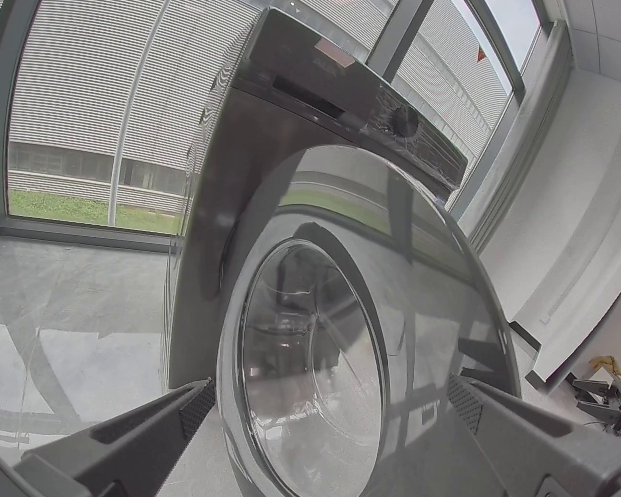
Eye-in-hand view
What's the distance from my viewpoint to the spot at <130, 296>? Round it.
0.77 metres.
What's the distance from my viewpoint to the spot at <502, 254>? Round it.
2.10 metres.
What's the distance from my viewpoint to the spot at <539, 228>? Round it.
1.81 metres.
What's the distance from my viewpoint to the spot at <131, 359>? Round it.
0.58 metres.
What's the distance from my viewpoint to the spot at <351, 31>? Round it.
0.91 metres.
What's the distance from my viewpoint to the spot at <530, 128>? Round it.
1.49 metres.
